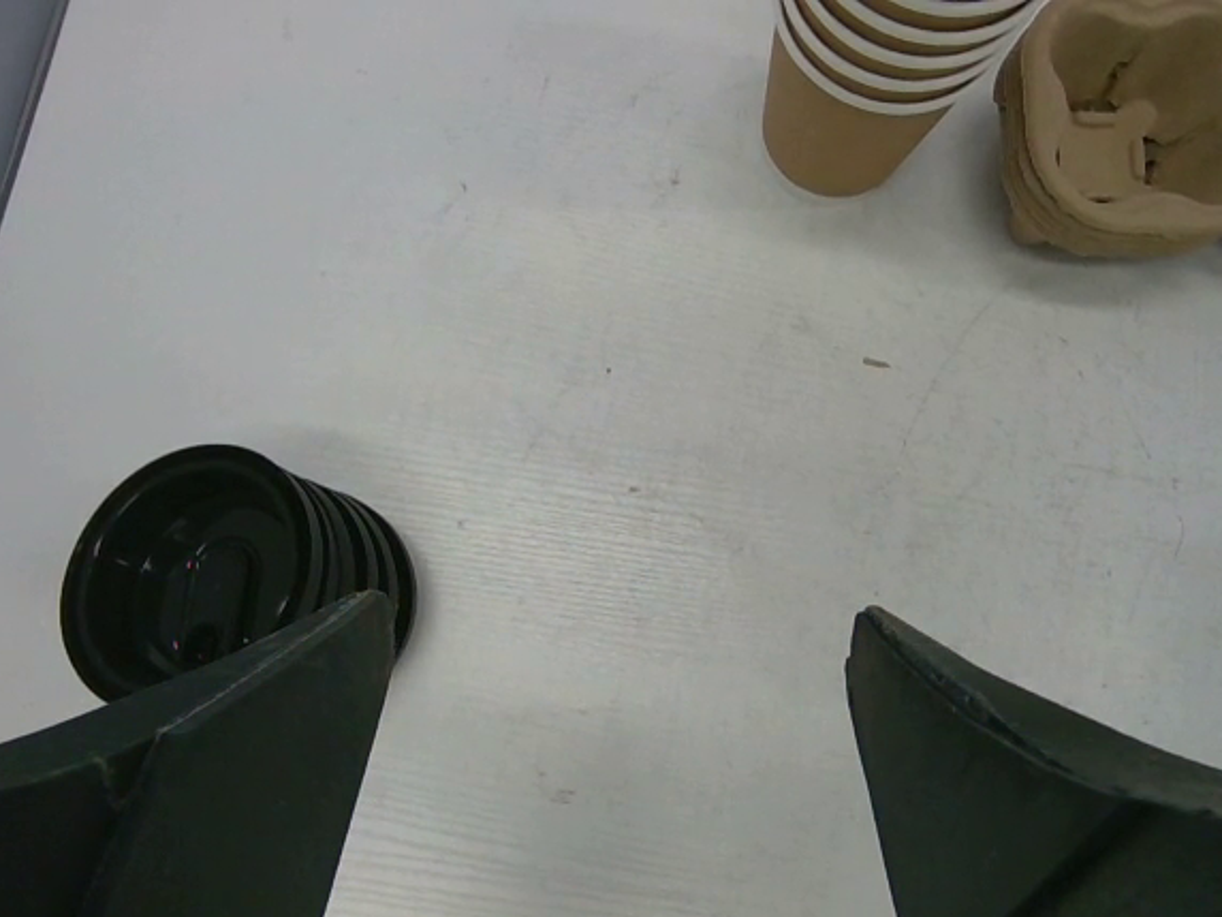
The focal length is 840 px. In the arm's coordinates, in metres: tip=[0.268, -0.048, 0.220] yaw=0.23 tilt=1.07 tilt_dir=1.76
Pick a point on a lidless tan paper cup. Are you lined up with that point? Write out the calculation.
Lidless tan paper cup: at (836, 144)
Where the gripper would land if lowered straight down: (602, 654)
Offset right in the image ≈ 0.088 m
Offset up in the image ≈ 0.198 m
Image right, in the arm's axes = (cos(yaw), sin(yaw)) = (cos(0.23), sin(0.23)) = (0.974, 0.228)
Image up, in the arm's axes = (-sin(yaw), cos(yaw)) = (-0.228, 0.974)
Move = offset right * image right + offset up * image up = 0.088 * (0.974, 0.228) + 0.198 * (-0.228, 0.974) = (0.041, 0.213) m
Target = tip + move = (0.268, -0.048) + (0.041, 0.213) = (0.309, 0.165) m
Length of the move = sqrt(0.041^2 + 0.213^2) = 0.217 m
Lined up (within 0.02 m)? 0.217 >= 0.02, so no
